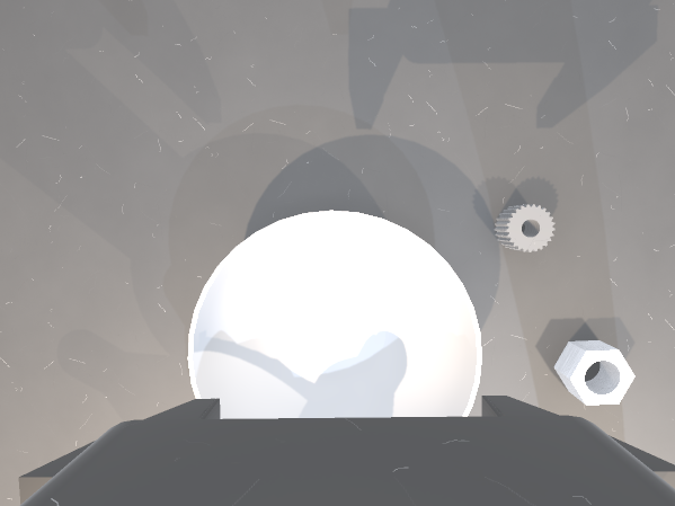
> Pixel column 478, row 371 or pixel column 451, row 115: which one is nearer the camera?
pixel column 478, row 371
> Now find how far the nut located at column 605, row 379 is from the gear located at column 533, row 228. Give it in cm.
about 12.3 cm
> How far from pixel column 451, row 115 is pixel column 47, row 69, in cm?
about 29.1 cm
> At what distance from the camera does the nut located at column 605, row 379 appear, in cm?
about 25.7 cm
